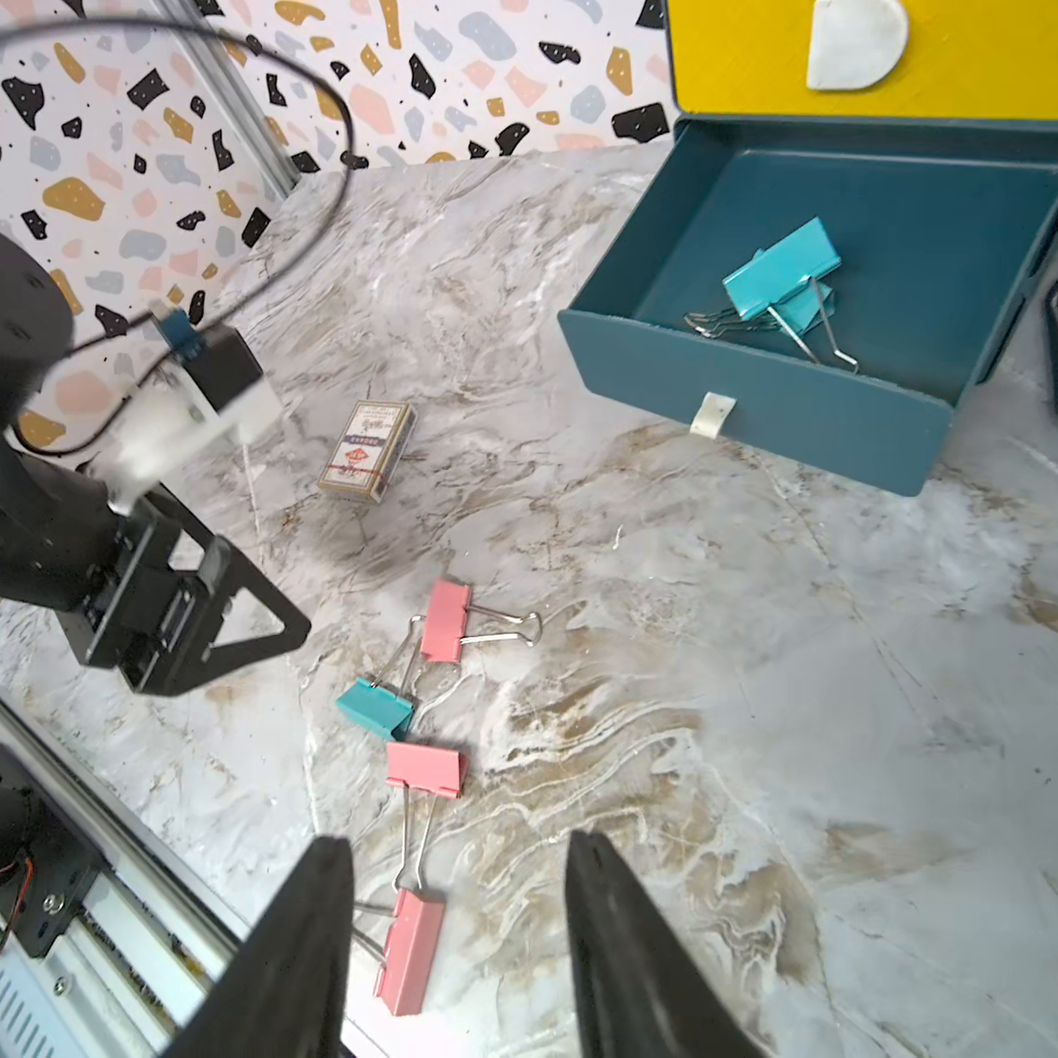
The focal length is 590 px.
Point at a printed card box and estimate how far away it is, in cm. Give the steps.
Location: (366, 450)
Edge pixels: (346, 497), (387, 402)
Apparent size = sqrt((387 - 346)**2 + (497 - 402)**2) = 103 px
True size ~ 8.9 cm
Distance = focal length * true size / apparent size = 590 * 8.9 / 103 = 51.0 cm
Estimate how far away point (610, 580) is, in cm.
38.6
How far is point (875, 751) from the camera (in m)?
0.292
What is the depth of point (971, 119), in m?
0.250
